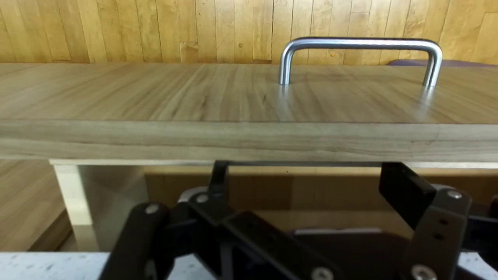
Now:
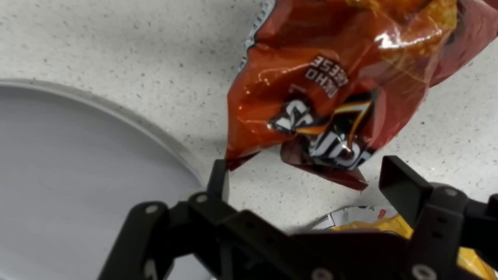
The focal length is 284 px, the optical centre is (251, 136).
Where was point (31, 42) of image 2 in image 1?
out of view
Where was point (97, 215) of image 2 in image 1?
out of view
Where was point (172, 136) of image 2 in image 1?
out of view
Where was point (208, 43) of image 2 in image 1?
out of view
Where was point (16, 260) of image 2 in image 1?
out of view
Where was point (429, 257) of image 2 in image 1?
on the gripper
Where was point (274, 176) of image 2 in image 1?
out of view
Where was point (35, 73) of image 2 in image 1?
out of view
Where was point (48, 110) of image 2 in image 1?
out of view
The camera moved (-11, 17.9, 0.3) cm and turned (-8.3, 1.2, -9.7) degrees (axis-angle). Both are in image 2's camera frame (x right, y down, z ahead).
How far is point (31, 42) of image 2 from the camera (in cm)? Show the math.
Same point in image 1: out of view, so can't triangulate
Depth by eye: about 17.4 cm
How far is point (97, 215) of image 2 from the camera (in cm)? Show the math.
Same point in image 1: out of view, so can't triangulate
Depth by eye: about 24.8 cm
